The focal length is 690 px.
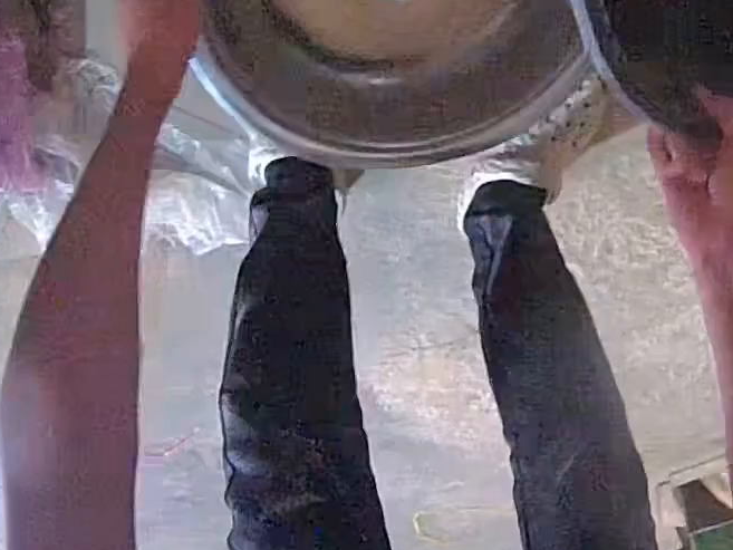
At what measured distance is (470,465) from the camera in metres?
1.438

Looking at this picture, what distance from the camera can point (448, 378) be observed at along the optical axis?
47.22 inches

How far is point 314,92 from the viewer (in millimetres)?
666

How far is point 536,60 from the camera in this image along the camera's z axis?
2.184 feet

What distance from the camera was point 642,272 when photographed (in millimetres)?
990

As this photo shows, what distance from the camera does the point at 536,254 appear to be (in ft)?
2.258

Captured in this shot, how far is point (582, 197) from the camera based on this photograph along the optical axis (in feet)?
2.968

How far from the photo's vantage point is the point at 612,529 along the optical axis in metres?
0.465

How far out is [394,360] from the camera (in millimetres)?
1172
